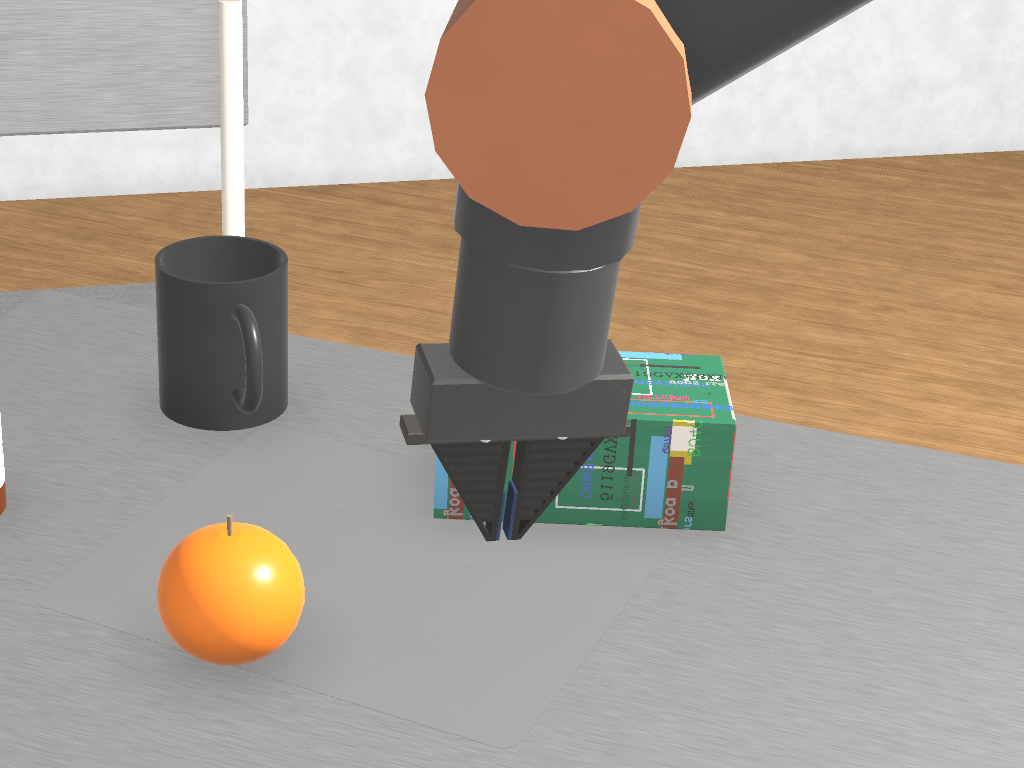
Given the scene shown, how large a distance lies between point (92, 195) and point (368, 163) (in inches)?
23.30

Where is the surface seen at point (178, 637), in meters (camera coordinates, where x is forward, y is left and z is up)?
(0.891, 0.156, -0.119)

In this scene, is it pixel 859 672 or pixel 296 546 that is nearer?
pixel 859 672

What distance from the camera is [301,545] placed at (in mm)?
1018

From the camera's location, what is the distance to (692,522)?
3.450 feet

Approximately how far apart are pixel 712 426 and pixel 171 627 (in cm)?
31.3

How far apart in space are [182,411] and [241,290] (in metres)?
0.09

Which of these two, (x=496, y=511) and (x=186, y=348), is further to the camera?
(x=186, y=348)

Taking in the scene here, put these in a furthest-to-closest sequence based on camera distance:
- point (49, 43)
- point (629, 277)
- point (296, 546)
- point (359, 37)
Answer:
1. point (359, 37)
2. point (629, 277)
3. point (49, 43)
4. point (296, 546)

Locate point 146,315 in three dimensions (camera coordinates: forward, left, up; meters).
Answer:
(1.286, 0.247, 0.046)

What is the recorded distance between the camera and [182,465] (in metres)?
1.09

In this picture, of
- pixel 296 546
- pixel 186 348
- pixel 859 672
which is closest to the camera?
pixel 859 672

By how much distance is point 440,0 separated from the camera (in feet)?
13.21

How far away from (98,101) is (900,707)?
1.59 meters

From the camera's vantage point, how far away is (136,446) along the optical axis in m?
1.11

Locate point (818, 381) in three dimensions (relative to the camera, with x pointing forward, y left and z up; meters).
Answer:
(3.327, -0.536, 0.004)

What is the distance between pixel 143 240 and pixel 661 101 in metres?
3.20

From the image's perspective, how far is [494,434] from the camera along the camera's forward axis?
800 millimetres

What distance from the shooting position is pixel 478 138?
69.9cm

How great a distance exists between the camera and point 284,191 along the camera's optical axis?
4.08m

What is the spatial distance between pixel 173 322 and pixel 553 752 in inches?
15.34

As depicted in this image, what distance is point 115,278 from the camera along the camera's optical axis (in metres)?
3.60

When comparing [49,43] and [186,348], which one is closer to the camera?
[186,348]
